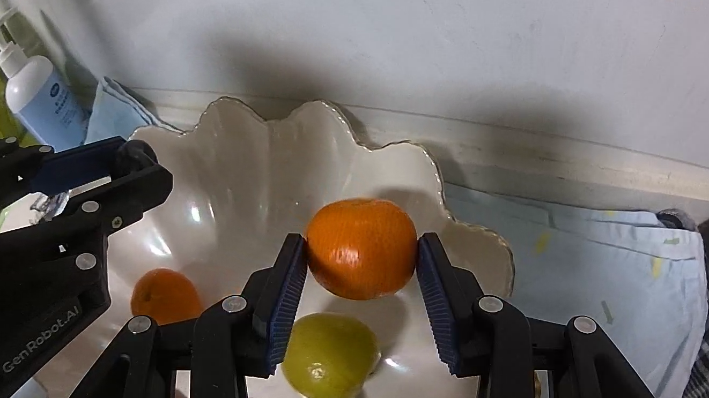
In reality, the large orange mandarin at (361, 248) is 3.8 cm wide.
Measured point to point, the large orange mandarin at (361, 248) and the cloth at (623, 270) are 18.6 cm apart.
In terms of distance to the camera, between the large orange mandarin at (361, 248) and the cloth at (623, 270) the larger belongs to the cloth.
